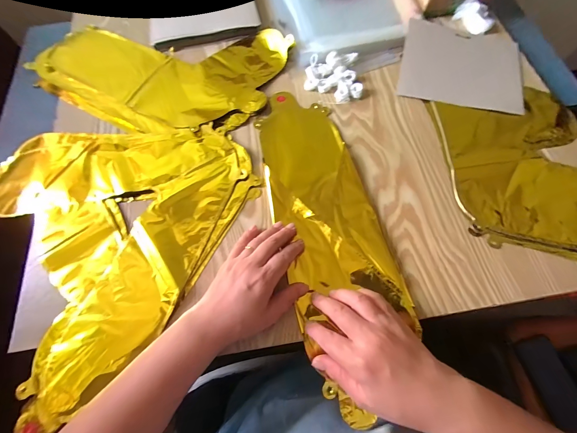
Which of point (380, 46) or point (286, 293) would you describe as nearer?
point (286, 293)

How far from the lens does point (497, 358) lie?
23.81 inches

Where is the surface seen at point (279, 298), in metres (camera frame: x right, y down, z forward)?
(-0.010, 0.093, 0.296)

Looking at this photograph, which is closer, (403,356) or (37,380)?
(403,356)

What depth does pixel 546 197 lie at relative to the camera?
35.2 cm

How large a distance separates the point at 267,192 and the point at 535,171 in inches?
14.84

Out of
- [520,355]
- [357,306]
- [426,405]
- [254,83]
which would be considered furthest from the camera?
[520,355]

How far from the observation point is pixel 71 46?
0.508 metres

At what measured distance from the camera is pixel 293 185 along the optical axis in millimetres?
373

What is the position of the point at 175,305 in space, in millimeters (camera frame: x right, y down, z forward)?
(-137, 107, 316)

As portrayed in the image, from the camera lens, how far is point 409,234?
344mm

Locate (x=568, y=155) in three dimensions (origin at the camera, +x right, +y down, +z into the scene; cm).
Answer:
(41.2, -9.0, 38.7)

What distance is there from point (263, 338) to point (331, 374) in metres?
0.085

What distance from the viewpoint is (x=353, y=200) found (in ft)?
1.181

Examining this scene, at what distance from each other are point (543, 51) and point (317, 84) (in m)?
0.449

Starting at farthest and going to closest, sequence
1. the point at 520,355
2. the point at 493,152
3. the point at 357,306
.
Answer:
1. the point at 520,355
2. the point at 493,152
3. the point at 357,306

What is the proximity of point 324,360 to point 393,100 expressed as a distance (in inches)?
15.74

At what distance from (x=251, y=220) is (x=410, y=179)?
23.4 cm

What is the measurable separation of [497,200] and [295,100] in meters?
0.334

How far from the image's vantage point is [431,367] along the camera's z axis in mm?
231

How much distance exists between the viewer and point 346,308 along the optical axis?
264mm

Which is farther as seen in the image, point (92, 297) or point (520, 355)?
point (520, 355)

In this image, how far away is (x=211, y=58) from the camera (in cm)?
48.4
